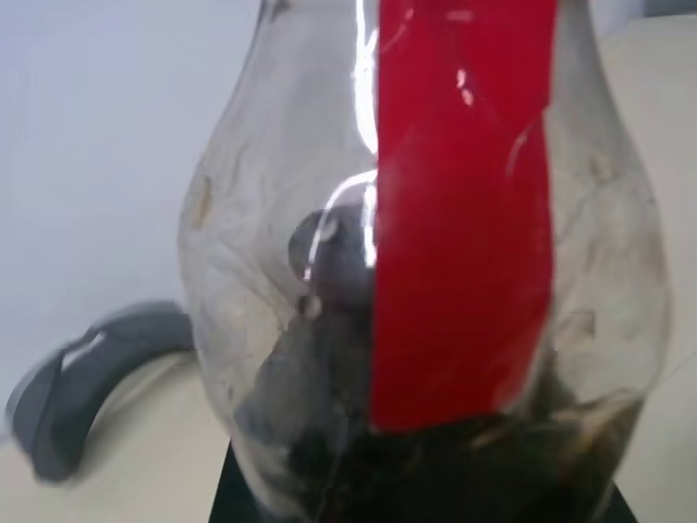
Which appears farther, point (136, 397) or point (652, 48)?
point (652, 48)

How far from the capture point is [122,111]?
0.40 meters

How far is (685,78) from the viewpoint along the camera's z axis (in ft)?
1.51

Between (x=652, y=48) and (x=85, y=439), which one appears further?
(x=652, y=48)

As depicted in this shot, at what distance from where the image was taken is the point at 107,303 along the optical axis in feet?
1.42

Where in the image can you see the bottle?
(435, 250)

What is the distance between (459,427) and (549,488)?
14 millimetres

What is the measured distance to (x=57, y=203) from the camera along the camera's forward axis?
390 millimetres

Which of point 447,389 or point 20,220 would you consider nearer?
point 447,389

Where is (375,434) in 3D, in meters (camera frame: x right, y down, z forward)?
(0.004, 0.025, 0.064)

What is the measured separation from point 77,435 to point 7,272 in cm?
16.2

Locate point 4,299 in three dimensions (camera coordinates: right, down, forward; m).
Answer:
(-0.315, 0.032, 0.388)

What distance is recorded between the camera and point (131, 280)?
1.438 ft

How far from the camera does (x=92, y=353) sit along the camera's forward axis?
0.35 metres

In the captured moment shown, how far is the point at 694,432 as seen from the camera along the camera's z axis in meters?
0.20

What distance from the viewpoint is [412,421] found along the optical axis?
76 millimetres

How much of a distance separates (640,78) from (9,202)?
2.230 ft

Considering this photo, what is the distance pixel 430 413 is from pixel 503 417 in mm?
20
